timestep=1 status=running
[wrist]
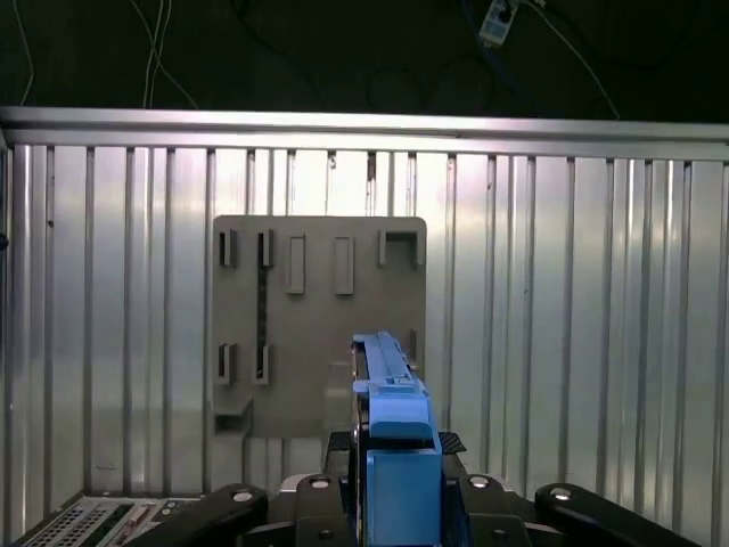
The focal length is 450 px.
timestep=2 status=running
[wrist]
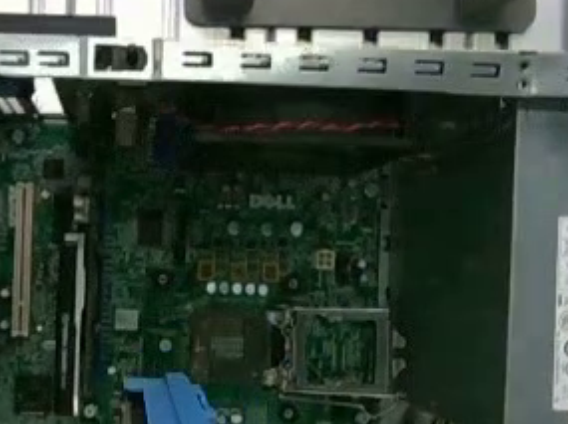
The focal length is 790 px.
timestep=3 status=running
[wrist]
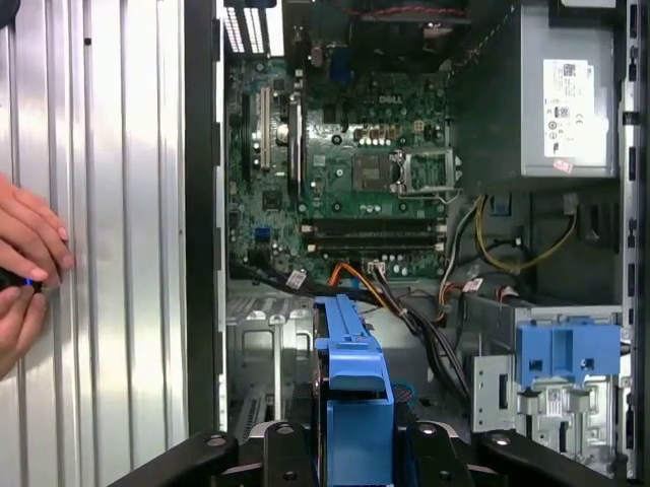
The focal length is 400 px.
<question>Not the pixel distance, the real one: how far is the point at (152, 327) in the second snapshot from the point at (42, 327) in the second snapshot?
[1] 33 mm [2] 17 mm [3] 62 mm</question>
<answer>3</answer>
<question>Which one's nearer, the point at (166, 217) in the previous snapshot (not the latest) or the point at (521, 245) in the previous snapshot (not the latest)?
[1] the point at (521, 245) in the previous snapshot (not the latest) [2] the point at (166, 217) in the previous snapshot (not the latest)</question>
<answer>1</answer>
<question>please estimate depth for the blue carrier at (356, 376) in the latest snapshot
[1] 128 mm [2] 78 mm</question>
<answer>1</answer>
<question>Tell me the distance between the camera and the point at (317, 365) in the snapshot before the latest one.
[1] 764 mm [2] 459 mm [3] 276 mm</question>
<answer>2</answer>
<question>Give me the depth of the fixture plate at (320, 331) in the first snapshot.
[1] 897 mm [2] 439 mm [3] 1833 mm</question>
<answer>2</answer>
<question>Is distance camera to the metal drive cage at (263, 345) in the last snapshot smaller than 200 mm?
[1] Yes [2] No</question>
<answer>2</answer>
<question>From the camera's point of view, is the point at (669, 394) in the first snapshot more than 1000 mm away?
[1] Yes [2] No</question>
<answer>2</answer>
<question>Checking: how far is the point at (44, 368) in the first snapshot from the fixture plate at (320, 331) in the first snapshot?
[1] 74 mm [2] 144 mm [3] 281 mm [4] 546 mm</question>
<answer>3</answer>
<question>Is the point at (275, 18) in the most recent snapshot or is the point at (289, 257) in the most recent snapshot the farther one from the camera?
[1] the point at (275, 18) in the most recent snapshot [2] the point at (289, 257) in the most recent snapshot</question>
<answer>2</answer>
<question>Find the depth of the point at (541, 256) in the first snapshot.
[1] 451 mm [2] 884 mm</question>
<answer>1</answer>
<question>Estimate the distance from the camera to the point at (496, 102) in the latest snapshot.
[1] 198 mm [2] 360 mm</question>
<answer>2</answer>
